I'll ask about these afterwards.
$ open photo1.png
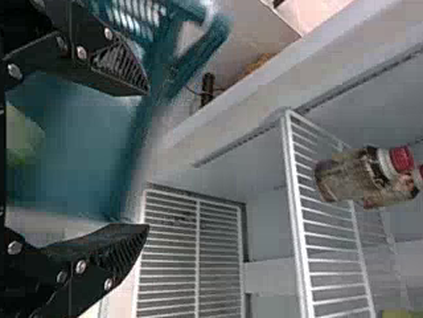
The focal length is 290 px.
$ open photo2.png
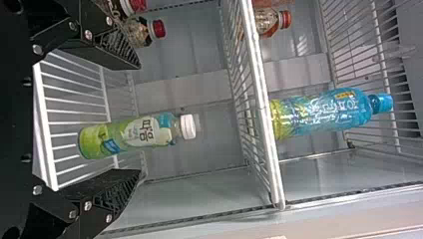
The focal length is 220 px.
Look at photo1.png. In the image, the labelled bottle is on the right.
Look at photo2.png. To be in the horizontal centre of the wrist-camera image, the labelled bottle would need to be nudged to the right.
